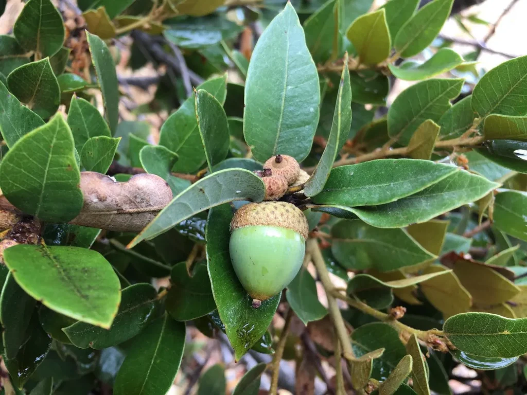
Straight-line distance, the scaly acorn cap at (271,216) to the glossy leaf at (232,288): 2.1 centimetres.
The distance between the lens and the acorn at (267,247) is 12.6 centimetres.
The glossy leaf at (232,288) has a depth from the camera of 13.1 centimetres.
The depth of the curled dried leaf at (122,201) is 12.4 centimetres.
Measured point to point, the acorn at (267,247) and the green leaf at (427,201) are 3.9 centimetres apart.
